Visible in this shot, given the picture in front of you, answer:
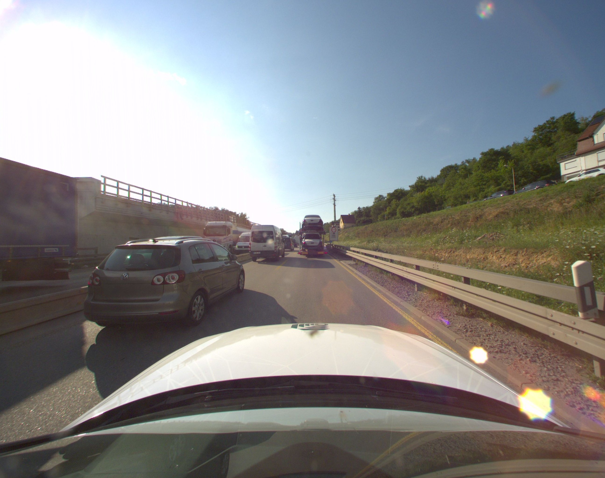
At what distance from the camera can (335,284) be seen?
7639 mm

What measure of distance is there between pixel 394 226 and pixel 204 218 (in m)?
37.3

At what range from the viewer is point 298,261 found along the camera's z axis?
52.9ft

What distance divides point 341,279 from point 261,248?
26.1ft

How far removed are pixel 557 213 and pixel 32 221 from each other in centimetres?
3251

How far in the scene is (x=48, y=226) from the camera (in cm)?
766

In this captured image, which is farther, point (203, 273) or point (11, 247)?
point (11, 247)

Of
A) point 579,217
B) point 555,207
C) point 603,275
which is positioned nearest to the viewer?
point 603,275

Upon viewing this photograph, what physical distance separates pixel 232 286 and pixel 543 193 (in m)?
35.6

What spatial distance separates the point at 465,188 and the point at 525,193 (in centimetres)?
3930

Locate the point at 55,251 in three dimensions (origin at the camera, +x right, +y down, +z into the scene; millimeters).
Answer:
(-8746, 480, 7877)

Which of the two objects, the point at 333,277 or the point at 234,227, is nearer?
the point at 333,277

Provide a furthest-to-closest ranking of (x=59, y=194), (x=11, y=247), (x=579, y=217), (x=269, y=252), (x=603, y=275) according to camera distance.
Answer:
1. (x=579, y=217)
2. (x=269, y=252)
3. (x=59, y=194)
4. (x=11, y=247)
5. (x=603, y=275)

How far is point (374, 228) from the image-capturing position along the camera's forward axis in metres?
59.2

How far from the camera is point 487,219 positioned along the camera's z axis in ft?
90.5

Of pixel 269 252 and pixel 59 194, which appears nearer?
pixel 59 194

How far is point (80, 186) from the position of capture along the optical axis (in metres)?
8.76

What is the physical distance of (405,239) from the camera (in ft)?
127

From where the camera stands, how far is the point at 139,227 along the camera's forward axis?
22433 millimetres

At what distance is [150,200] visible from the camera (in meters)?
22.2

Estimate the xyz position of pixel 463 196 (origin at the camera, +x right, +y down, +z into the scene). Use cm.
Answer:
(4249, -1105, 6138)

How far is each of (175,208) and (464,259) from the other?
28.0 meters

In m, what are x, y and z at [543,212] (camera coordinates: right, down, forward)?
(22.26, -2.34, 21.26)
